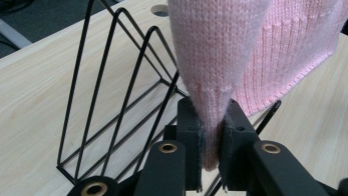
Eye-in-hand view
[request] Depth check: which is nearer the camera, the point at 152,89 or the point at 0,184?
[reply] point at 0,184
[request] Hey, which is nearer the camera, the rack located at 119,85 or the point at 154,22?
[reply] rack located at 119,85
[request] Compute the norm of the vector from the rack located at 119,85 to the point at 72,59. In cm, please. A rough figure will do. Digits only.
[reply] 10
